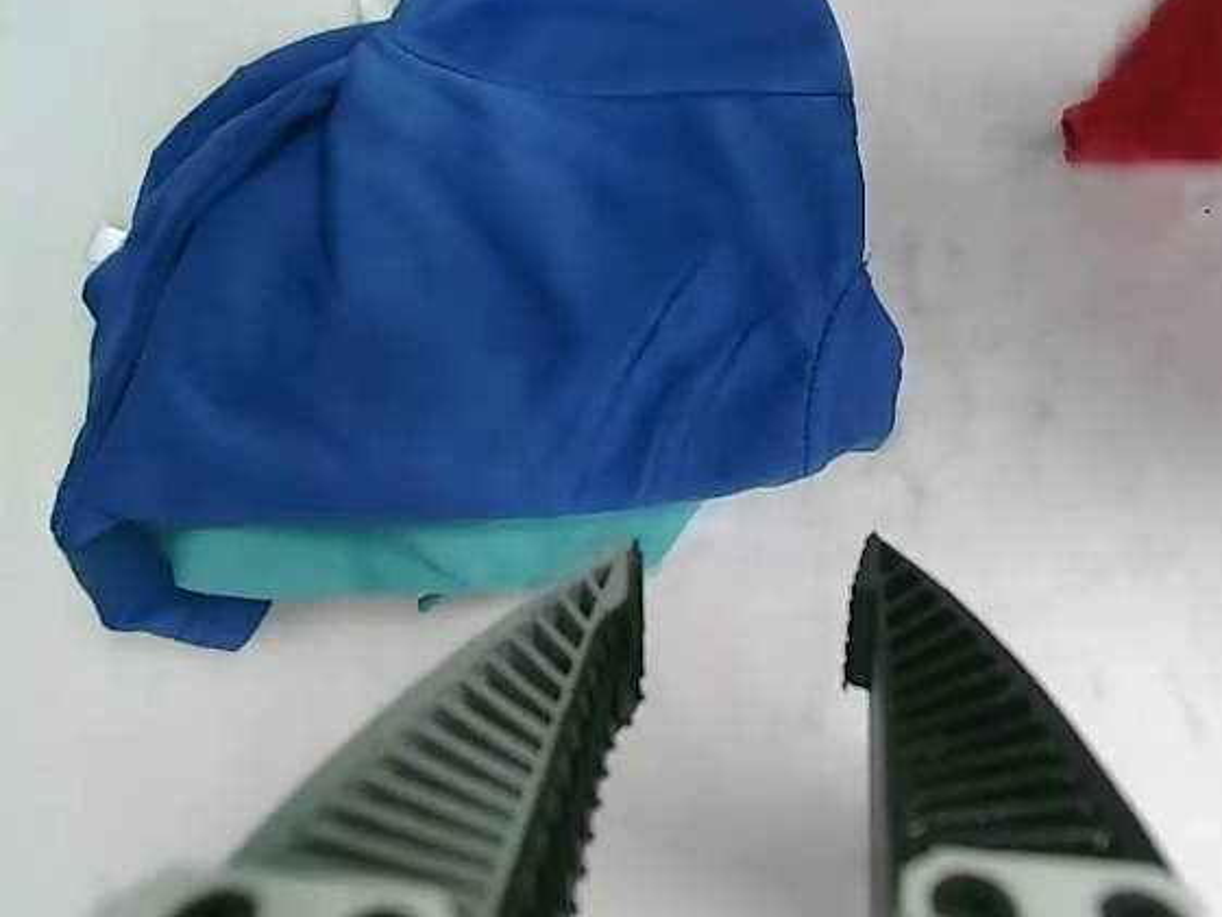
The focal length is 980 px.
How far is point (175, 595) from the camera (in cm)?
30.3
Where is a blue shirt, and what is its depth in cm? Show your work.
Pixel: (502, 242)
Edges: (90, 315), (862, 165)
Size in pixels = sqrt((862 - 90)**2 + (315 - 165)**2) = 786 px
Physical size ~ 23.0 cm
Depth = focal length * physical size / size in pixels = 980 * 23.0 / 786 = 28.7 cm
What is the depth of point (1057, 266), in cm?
27.8
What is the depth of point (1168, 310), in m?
0.271
